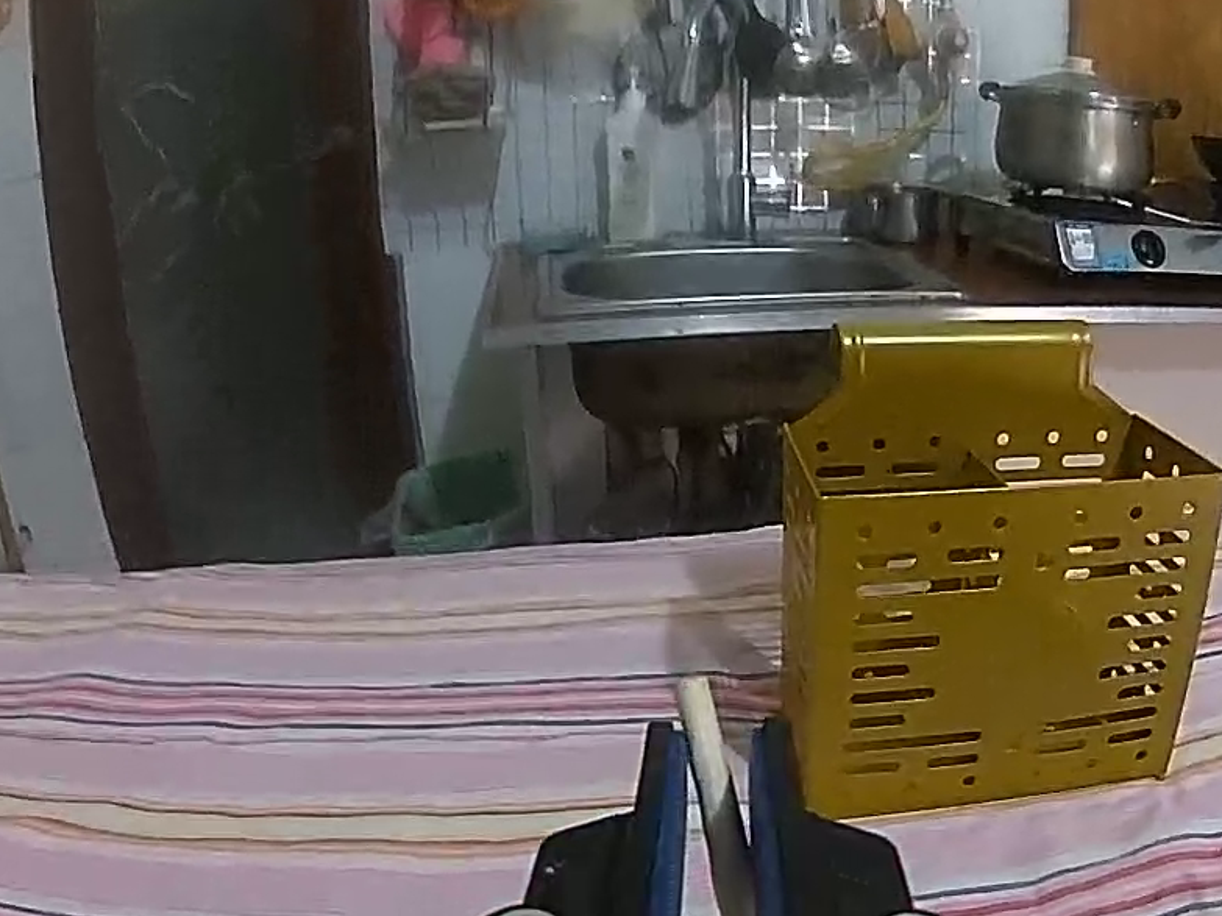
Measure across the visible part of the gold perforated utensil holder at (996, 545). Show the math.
Real span ≈ 18.0 cm
Opposite edges: (1005, 325), (1005, 796)
Apparent span = 796 − 325 = 471 px
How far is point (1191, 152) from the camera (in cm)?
158.6
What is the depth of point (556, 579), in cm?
49.2
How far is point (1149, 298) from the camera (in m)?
1.15
